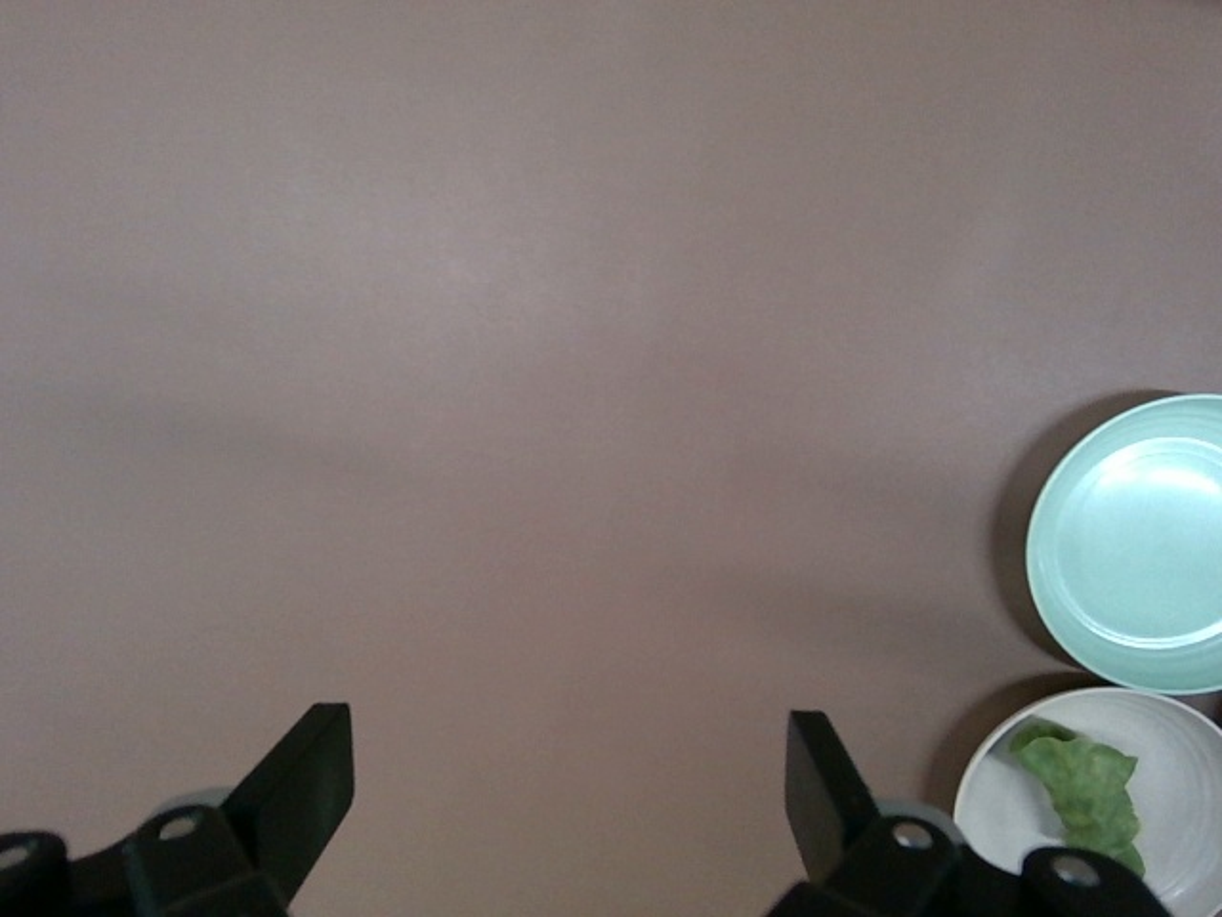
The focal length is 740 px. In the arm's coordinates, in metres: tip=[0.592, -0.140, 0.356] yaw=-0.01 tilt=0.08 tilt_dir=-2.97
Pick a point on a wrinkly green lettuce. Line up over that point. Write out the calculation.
Wrinkly green lettuce: at (1083, 774)
Going straight down, the gripper lands at: (641, 503)
Gap right in the image ≈ 0.278 m
Gap up in the image ≈ -0.167 m
Image right, in the arm's axes = (cos(yaw), sin(yaw)) = (cos(-0.01), sin(-0.01)) = (1.000, -0.010)
Image up, in the arm's axes = (-sin(yaw), cos(yaw)) = (0.010, 1.000)
Move = gap right × image right + gap up × image up = 0.278 × (1.000, -0.010) + (-0.167) × (0.010, 1.000) = (0.276, -0.170) m
Goal = tip + move = (0.592, -0.140) + (0.276, -0.170) = (0.868, -0.310) m
Distance to move = √(0.276² + (-0.170)²) = 0.324 m
Lined up already (within 0.02 m)? 0.324 ≥ 0.02, so no
